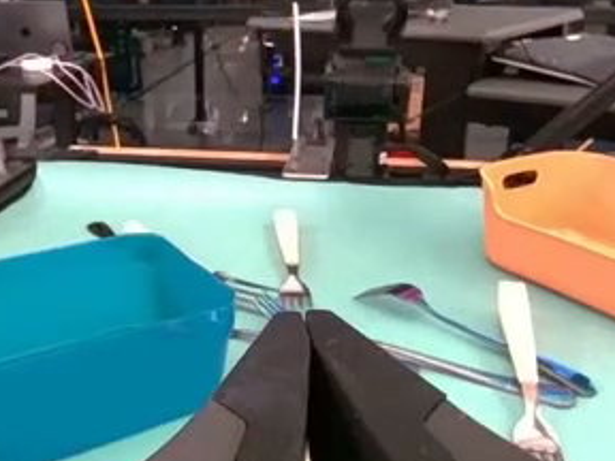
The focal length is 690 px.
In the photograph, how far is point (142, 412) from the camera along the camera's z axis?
1.206 ft

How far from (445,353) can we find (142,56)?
3.442m

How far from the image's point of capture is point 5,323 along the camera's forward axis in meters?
0.423

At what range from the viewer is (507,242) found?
574 mm

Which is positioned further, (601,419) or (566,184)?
(566,184)

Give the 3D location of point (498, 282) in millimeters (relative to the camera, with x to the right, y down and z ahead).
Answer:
(150, 42, 571)

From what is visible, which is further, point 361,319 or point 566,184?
point 566,184

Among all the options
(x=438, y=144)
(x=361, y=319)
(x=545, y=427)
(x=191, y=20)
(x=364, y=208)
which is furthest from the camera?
(x=191, y=20)

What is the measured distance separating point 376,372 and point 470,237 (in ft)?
1.923

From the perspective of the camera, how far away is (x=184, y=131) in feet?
12.405

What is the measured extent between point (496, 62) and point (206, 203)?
2.058ft

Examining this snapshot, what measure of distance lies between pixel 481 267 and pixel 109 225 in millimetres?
343

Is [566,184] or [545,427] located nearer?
[545,427]

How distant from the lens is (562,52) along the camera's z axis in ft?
3.949

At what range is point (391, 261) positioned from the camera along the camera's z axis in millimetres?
601

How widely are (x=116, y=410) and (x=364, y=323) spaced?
0.664 feet

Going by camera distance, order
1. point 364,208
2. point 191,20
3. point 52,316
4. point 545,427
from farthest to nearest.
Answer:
point 191,20 → point 364,208 → point 52,316 → point 545,427

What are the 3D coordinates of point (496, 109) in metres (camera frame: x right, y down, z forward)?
(0.286, -0.186, 1.095)

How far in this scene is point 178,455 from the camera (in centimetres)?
6.2

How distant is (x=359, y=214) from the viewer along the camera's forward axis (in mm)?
702

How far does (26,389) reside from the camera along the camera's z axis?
0.318 m

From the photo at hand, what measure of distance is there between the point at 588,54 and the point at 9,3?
194.3cm

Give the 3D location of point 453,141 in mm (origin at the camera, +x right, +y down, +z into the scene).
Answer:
(233, -144, 1150)
